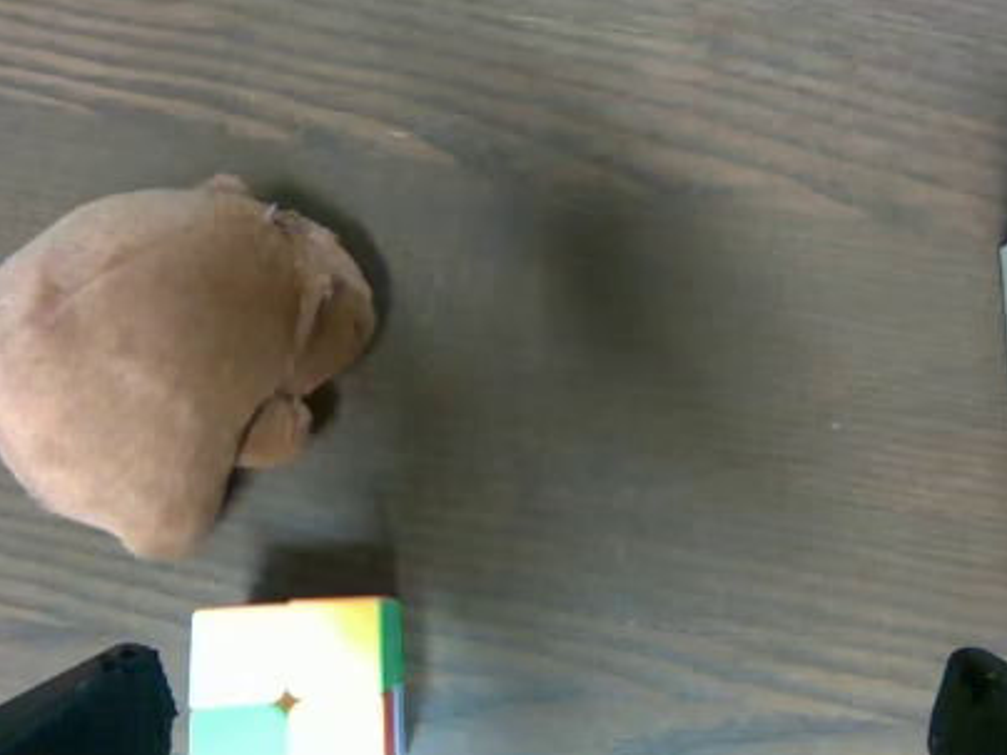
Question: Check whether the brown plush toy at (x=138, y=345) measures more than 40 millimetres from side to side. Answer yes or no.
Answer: Yes

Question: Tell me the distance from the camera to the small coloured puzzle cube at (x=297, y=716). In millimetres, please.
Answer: 204 millimetres

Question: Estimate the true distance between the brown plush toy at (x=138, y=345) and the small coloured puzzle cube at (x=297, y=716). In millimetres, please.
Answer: 100 millimetres

